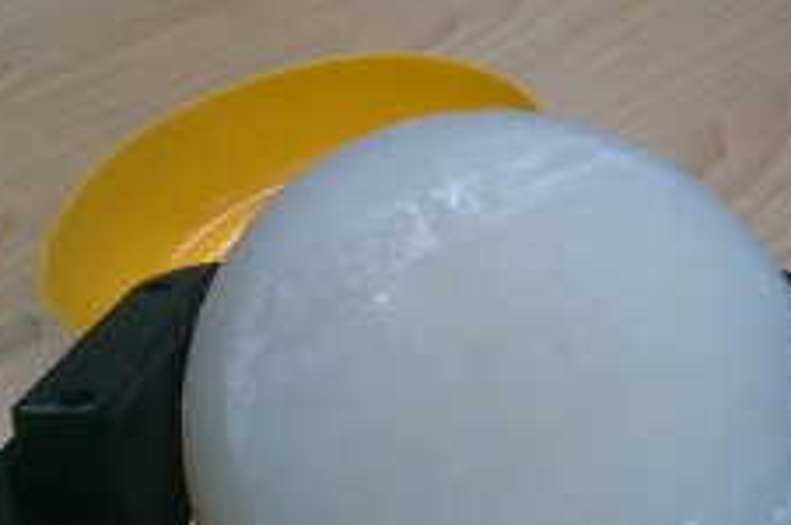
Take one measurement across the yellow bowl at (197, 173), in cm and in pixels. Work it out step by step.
True span ≈ 11.3 cm
Edges: (43, 262), (454, 60)
Span in pixels = √((454 - 43)² + (262 - 60)²) = 458 px
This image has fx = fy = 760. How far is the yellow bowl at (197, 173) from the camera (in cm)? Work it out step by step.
Depth = focal length · true span / span in pixels = 760 · 11.3 / 458 = 18.8 cm
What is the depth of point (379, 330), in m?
0.071
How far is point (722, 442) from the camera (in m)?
0.069
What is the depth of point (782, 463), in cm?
6.9
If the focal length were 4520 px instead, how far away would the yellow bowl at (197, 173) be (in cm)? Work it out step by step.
Depth = focal length · true span / span in pixels = 4520 · 11.3 / 458 = 111.5 cm
